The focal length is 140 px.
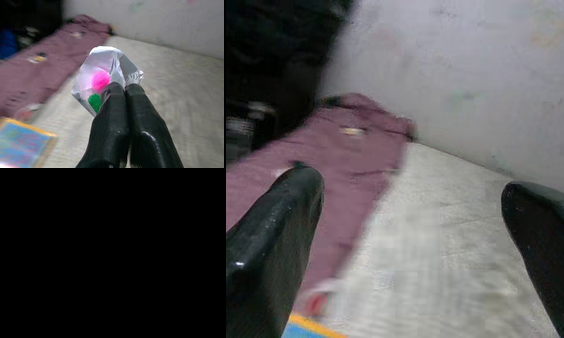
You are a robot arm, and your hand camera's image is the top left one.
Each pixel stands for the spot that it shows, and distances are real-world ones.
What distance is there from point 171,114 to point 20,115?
59.1cm

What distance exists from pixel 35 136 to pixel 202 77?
96.8cm

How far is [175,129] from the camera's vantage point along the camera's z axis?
0.557 metres

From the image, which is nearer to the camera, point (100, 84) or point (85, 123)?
point (100, 84)

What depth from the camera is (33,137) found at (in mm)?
450

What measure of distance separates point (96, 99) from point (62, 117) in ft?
1.534

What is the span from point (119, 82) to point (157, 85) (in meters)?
0.710

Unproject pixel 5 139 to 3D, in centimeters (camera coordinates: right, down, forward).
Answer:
(-31.7, 16.7, 43.0)

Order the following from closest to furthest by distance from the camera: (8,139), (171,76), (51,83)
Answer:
(8,139), (51,83), (171,76)

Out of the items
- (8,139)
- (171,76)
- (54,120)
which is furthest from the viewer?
(171,76)

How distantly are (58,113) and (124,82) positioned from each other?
50.0 cm

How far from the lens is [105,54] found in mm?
130

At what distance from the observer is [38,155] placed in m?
0.417

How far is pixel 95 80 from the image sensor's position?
127mm

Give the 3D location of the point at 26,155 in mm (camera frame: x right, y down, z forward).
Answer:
(-244, 206, 409)

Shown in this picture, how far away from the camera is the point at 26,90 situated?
592 millimetres

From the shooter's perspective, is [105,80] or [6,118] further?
[6,118]

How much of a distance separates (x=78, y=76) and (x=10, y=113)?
50.0 cm

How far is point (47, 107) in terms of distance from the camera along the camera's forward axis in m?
0.570

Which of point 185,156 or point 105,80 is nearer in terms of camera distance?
point 105,80

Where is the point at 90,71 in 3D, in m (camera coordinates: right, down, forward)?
(-0.019, -0.011, 0.130)

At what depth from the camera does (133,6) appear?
1.197 metres

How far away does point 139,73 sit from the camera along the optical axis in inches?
5.15
